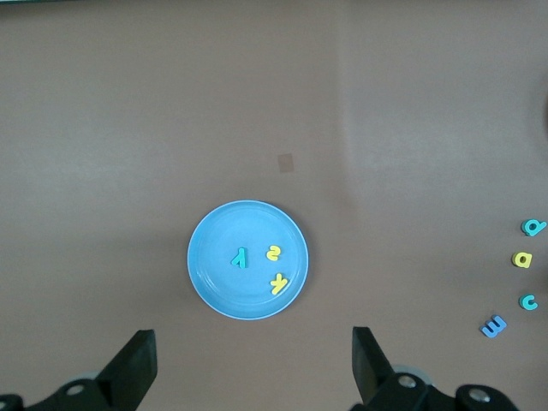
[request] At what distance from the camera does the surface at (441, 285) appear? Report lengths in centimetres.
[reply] The surface at (441, 285) has a depth from the camera of 55.0 centimetres.
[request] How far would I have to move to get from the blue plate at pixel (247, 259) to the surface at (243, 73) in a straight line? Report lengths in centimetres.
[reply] Going straight from the blue plate at pixel (247, 259) to the surface at (243, 73) covers 30.8 centimetres.
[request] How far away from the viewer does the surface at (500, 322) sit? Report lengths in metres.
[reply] The distance from the camera to the surface at (500, 322) is 0.541 metres.
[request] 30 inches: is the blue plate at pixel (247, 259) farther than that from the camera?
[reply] no
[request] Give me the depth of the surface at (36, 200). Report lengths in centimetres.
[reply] From where the picture was taken, the surface at (36, 200) is about 57.4 centimetres away.
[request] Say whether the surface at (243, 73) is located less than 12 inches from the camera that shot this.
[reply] no
